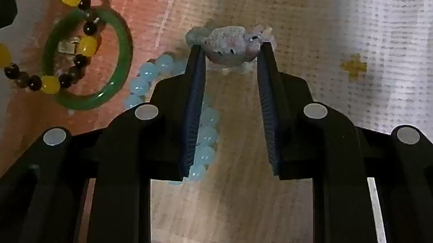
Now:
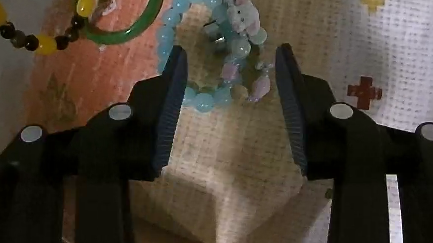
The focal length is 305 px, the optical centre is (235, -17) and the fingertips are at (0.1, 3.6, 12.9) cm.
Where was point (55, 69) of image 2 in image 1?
[25, 127]
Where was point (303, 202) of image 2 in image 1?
out of view
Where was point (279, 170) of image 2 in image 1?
[255, 241]
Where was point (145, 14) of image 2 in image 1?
[113, 80]
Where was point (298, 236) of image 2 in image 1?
out of view
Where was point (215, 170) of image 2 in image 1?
[189, 239]
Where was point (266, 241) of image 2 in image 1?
out of view
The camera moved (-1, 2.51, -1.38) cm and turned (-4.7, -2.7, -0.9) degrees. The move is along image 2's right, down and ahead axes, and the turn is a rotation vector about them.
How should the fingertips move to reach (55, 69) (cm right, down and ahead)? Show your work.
Match in image 1: (25, 127)
Lens distortion: too large to triangulate
Depth by eye: about 19.0 cm
Right of the camera: about -13.3 cm
Down from the camera: about 6.4 cm
Offset = (right, down, depth) - fingertips = (-13.3, 6.4, 19.0) - (0.1, 3.6, 12.9) = (-13.4, 2.8, 6.1) cm
Between the fingers? no
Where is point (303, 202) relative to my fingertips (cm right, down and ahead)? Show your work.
Match in image 1: out of view, so can't triangulate
Depth by eye: about 12.9 cm
Right of the camera: about 3.6 cm
Down from the camera: about 11.8 cm
Offset = (right, down, depth) - fingertips = (3.6, 11.8, 12.9) - (0.1, 3.6, 12.9) = (3.5, 8.2, 0.0) cm
Between the fingers? no
